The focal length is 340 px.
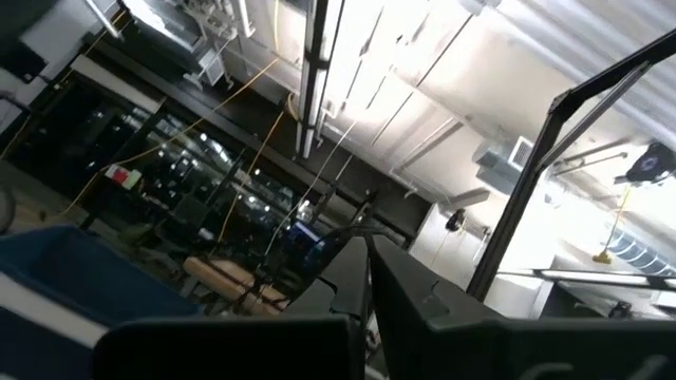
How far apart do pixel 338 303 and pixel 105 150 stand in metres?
4.829

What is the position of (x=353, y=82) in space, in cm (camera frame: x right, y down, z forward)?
(12.9, -109.7, 339.0)

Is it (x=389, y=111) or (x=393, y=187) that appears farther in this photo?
(x=393, y=187)

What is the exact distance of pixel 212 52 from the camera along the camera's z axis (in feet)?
13.177

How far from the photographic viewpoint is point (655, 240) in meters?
2.993

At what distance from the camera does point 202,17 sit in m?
3.424

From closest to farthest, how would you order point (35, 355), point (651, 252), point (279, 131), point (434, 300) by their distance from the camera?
point (434, 300) < point (35, 355) < point (651, 252) < point (279, 131)

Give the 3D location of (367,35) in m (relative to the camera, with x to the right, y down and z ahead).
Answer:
(0.212, -1.250, 2.695)

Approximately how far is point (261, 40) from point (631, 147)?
137.14 inches

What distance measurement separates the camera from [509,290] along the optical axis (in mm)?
4106

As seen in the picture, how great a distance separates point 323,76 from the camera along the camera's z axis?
2435 mm

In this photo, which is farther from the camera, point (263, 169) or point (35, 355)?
point (263, 169)

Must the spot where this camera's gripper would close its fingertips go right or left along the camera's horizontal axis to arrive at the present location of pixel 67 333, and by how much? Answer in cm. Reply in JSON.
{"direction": "left", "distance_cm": 30.6}

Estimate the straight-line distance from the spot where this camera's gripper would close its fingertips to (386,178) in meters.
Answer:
4.923

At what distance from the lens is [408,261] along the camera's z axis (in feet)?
0.278

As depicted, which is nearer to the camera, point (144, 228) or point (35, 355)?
point (35, 355)

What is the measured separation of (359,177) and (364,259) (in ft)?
15.745

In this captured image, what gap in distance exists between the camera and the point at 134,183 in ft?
12.457

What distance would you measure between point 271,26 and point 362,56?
1.066m

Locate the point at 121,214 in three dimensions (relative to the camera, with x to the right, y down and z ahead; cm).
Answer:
(-247.5, 24.1, 385.6)

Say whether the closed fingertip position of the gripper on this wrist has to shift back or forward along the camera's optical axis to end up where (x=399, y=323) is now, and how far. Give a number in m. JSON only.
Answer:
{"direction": "back", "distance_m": 0.036}

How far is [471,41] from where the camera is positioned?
7.476ft

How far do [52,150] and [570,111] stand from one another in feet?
16.073

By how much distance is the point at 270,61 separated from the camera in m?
3.926

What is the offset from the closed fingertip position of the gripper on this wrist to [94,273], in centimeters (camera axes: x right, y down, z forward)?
(-44.1, 12.2, 48.5)

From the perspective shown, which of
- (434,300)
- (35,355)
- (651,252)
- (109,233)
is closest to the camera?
(434,300)

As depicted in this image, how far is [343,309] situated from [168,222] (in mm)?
4362
